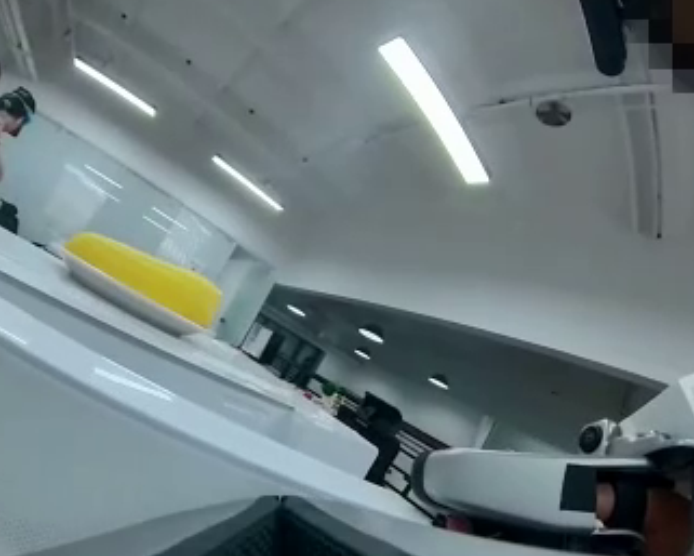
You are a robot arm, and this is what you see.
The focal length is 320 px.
(1) What's the camera depth reading for the spot at pixel [385, 230]? Give it in meters. Tell me briefly.
Solution: Depth: 4.73 metres.
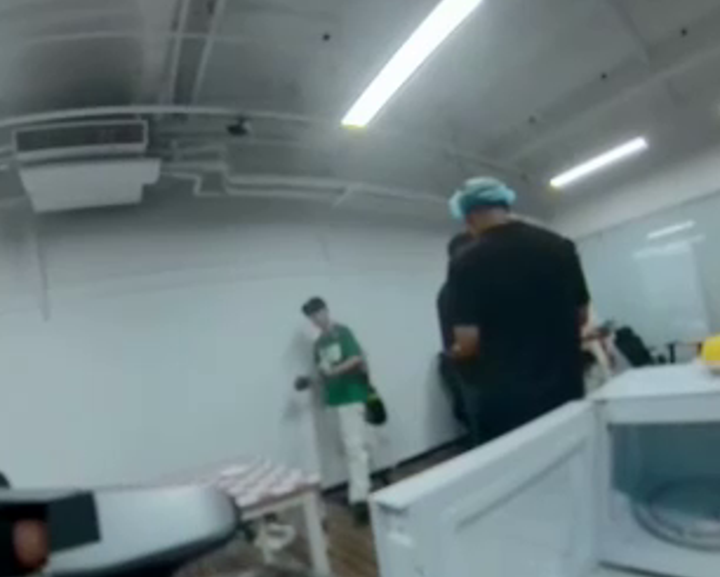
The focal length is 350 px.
(2) What's the camera depth reading for the spot at pixel [252, 408]? Give it in meters. Tell me briefly.
Solution: Depth: 2.82 metres.
